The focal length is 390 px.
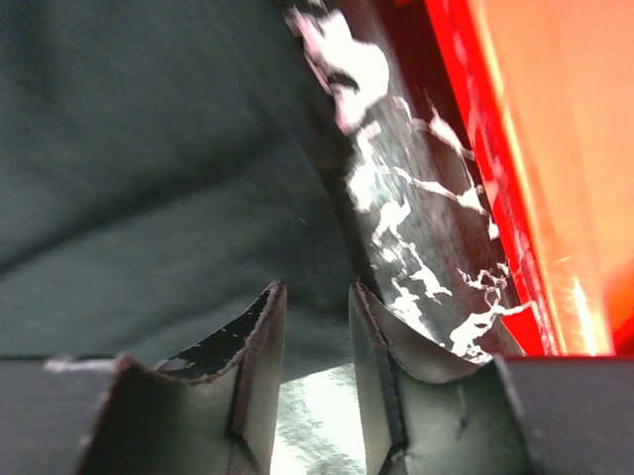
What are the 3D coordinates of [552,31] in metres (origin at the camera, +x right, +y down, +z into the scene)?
(0.081, -0.074, 0.134)

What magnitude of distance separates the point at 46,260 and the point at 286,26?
0.138 metres

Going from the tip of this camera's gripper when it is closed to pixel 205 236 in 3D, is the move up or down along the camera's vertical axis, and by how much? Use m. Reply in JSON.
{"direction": "up", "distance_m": 0.022}

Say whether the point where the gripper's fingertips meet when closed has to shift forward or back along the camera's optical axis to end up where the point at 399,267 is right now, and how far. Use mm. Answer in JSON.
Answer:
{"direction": "forward", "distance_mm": 28}

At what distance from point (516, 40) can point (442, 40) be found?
0.025m

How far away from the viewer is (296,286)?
0.583 feet

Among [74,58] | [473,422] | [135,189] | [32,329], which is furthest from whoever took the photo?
[32,329]

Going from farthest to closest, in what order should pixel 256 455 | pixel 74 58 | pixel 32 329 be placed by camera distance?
pixel 32 329
pixel 74 58
pixel 256 455

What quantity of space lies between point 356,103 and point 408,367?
0.106 m

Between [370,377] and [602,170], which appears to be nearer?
[370,377]

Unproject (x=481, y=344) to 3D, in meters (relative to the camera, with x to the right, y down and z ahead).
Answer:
(0.084, 0.054, 0.201)

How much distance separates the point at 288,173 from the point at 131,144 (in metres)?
0.060

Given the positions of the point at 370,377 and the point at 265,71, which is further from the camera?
the point at 265,71

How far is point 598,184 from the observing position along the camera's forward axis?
16.0 cm

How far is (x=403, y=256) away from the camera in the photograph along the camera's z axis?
17.5cm

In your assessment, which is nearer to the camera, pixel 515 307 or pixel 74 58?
pixel 74 58

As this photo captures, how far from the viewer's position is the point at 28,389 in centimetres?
3.2

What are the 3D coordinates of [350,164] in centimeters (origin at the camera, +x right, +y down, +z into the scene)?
(1.2, -3.1, 15.5)

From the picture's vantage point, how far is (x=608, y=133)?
0.151 m

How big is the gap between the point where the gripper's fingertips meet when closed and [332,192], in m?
0.041

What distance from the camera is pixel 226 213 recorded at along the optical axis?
0.160 metres

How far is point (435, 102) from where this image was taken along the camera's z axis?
0.147 metres

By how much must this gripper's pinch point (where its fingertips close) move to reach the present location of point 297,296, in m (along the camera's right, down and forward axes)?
(-0.009, 0.006, 0.031)

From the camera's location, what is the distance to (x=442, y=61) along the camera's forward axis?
5.55 inches

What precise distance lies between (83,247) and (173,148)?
60 millimetres

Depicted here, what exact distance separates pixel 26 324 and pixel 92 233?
0.199 feet

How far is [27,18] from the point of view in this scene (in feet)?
0.415
